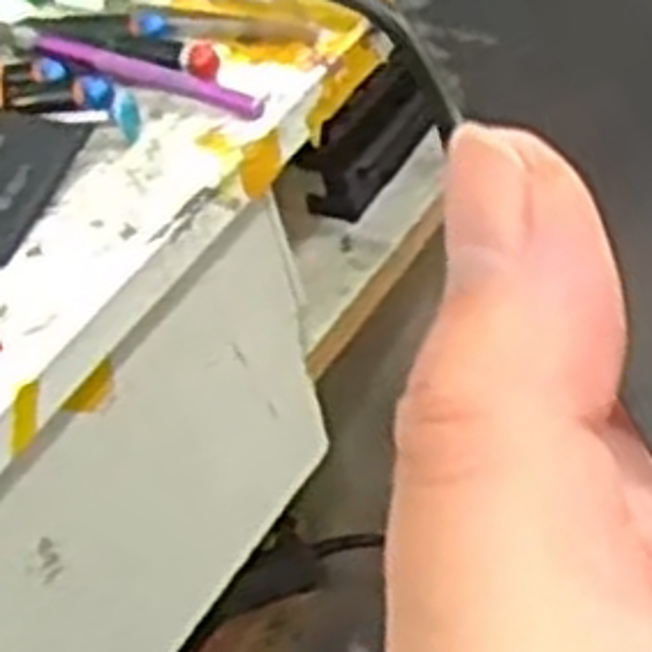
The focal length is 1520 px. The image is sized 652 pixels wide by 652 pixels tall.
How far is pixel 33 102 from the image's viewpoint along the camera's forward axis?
1.893ft

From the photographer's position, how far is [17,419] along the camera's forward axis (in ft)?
1.58

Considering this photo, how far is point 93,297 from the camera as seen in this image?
0.51 metres

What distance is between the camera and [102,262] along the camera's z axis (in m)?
0.52

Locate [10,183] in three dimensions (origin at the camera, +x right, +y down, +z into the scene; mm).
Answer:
(-109, -49, 552)

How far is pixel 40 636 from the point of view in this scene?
1.773 ft

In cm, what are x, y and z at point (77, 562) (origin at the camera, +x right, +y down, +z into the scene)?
(-8.7, 8.4, 54.6)

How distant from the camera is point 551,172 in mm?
154

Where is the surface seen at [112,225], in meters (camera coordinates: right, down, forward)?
(-0.072, -0.034, 0.537)

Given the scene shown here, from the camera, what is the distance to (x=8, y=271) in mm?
528

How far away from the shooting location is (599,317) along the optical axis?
15.0 centimetres

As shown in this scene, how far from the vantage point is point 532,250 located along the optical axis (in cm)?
15.0
